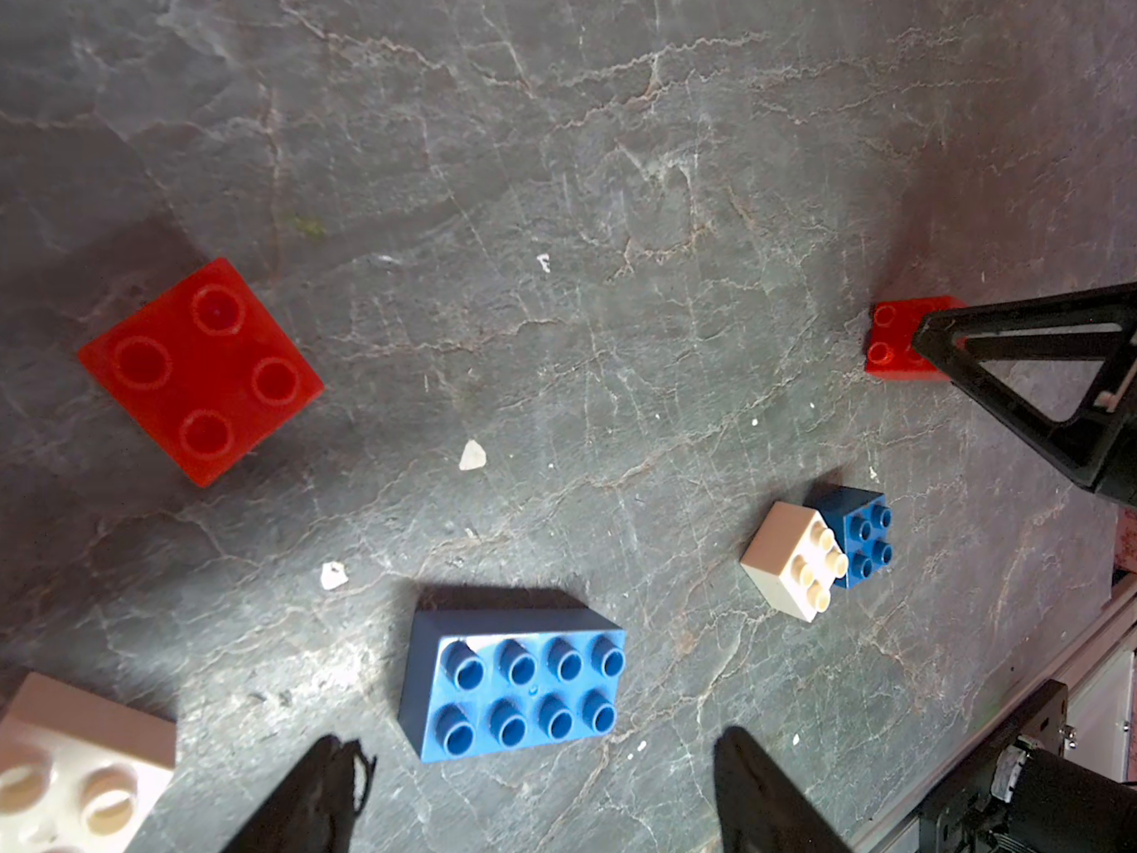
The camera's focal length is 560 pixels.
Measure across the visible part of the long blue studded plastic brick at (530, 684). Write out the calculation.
Physical size ≈ 6.6 cm
Opposite edges: (403, 686), (617, 684)
Size in pixels = √((617 - 403)² + (686 - 684)²) = 214 px
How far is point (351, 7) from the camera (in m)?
0.14
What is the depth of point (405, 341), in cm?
15.1
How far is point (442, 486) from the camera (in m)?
0.16
